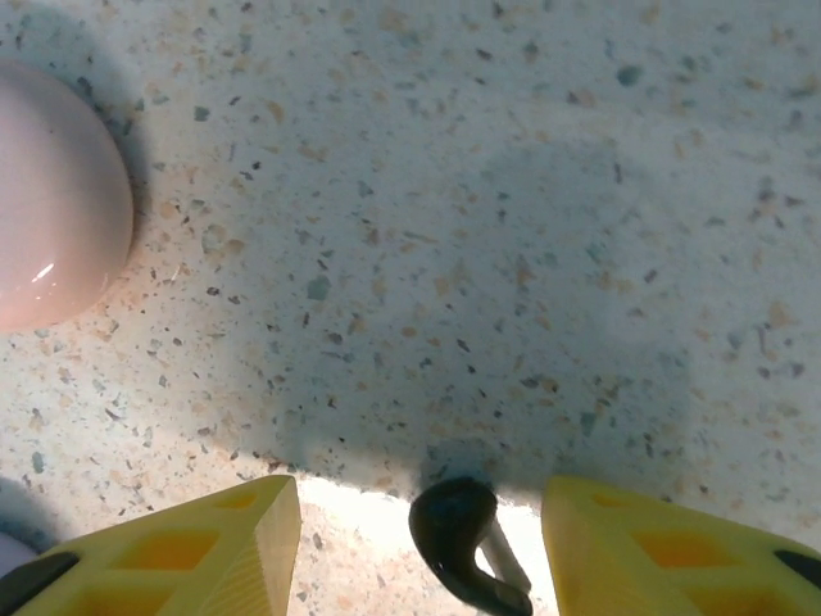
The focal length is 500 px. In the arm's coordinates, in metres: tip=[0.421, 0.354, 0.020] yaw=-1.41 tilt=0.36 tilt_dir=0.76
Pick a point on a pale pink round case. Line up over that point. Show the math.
Pale pink round case: at (58, 193)
Where the gripper would land: (419, 499)
Error right in the picture ≈ -0.058 m
Error up in the picture ≈ 0.057 m
Picture right, in the arm's axes = (cos(yaw), sin(yaw)) = (cos(-1.41), sin(-1.41)) = (0.160, -0.987)
Picture up, in the arm's axes = (-sin(yaw), cos(yaw)) = (0.987, 0.160)
Move = error right * picture right + error up * picture up = -0.058 * (0.160, -0.987) + 0.057 * (0.987, 0.160) = (0.047, 0.066) m
Target = tip + move = (0.421, 0.354) + (0.047, 0.066) = (0.468, 0.420) m
Length of the move = sqrt(0.047^2 + 0.066^2) = 0.081 m
Lined up before the move (within 0.02 m)? 0.081 >= 0.02, so no
